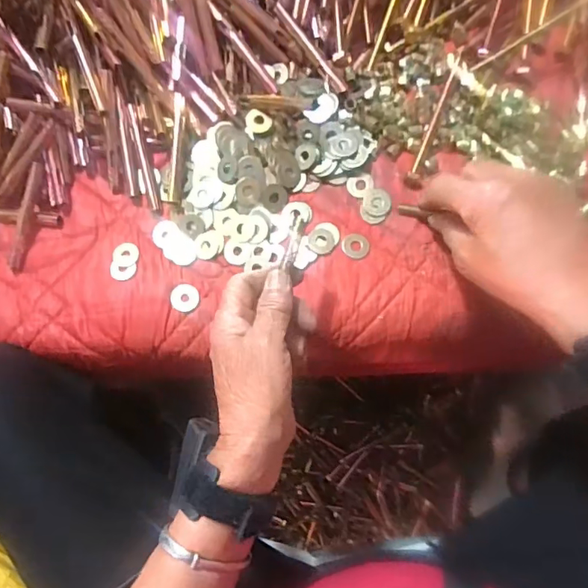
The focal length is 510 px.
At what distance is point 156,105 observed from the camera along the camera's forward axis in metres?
0.460

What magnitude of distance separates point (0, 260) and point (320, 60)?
0.319 metres

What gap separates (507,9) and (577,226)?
9.52 inches

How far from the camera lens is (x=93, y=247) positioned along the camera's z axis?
438 millimetres

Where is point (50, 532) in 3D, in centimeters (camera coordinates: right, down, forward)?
(-20.1, 19.6, 37.9)

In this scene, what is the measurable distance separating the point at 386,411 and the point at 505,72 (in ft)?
1.680

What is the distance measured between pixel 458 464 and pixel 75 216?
649 millimetres

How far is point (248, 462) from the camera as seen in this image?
29.6cm

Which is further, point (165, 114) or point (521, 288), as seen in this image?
point (165, 114)

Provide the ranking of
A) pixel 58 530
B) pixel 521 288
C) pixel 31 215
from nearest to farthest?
pixel 521 288
pixel 58 530
pixel 31 215

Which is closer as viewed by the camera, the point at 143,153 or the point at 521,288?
the point at 521,288

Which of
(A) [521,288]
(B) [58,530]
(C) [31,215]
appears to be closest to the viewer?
(A) [521,288]

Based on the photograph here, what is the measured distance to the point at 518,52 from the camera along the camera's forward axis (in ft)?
1.541

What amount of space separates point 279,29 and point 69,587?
0.492 meters

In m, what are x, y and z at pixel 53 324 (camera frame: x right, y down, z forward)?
(-0.204, 0.028, 0.418)

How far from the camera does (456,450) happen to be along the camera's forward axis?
2.571 ft

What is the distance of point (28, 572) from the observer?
0.362m

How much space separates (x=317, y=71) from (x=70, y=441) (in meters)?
0.372

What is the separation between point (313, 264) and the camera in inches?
16.63

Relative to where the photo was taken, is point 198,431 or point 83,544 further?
point 83,544

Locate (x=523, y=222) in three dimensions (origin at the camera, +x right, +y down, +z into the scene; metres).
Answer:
(0.139, -0.040, 0.336)

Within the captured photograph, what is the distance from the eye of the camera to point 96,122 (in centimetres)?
46.7

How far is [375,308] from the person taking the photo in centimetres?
41.2
